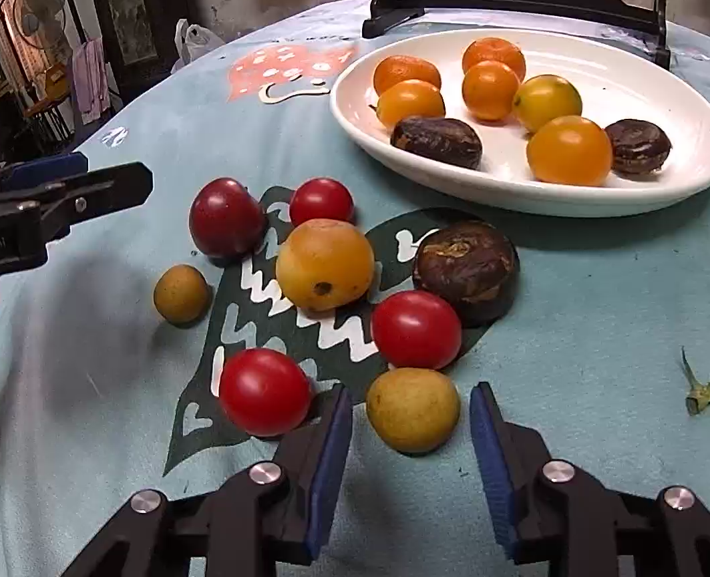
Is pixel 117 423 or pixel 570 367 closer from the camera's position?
pixel 570 367

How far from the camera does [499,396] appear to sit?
12.7 cm

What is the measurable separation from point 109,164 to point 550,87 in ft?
1.245

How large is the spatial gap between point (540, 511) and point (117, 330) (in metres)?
0.204

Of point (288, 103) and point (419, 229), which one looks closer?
point (419, 229)

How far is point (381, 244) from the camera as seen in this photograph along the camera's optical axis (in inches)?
7.37

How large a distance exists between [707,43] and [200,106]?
648mm

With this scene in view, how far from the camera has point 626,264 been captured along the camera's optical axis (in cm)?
14.8

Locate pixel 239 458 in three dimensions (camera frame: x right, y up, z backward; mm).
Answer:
(-42, -59, -133)

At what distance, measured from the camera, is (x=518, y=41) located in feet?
0.955

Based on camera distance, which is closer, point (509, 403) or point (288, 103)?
point (509, 403)

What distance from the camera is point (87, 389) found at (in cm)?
16.8

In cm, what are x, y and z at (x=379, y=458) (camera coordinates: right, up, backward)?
(0.7, -5.5, -12.4)

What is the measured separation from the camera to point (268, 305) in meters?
0.179

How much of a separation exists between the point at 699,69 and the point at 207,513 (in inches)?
20.44

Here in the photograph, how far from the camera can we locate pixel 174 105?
1.270 ft

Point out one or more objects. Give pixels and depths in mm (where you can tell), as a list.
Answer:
- green stem scrap (702, 397): 99 mm
- dark brown fruit (465, 270): 139 mm
- small yellow-brown fruit (413, 408): 112 mm
- yellow-orange fruit (325, 264): 152 mm
- white oval plate (699, 169)

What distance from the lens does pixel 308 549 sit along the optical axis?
0.204 ft
